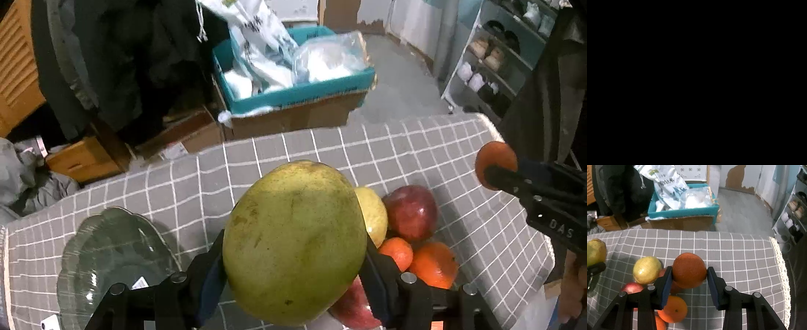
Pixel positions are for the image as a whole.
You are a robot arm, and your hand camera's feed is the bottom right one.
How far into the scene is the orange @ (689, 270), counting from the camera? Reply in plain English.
Along the camera's viewing axis, the orange @ (689, 270) is 9.9 centimetres out.

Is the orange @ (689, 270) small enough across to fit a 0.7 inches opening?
Nope

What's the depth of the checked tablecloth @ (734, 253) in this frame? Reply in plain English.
Along the camera's viewing axis, the checked tablecloth @ (734, 253) is 28.4 centimetres out.

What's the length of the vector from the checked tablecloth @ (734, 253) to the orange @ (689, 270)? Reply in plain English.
A string stretched from the checked tablecloth @ (734, 253) to the orange @ (689, 270) would measure 23.0 centimetres.

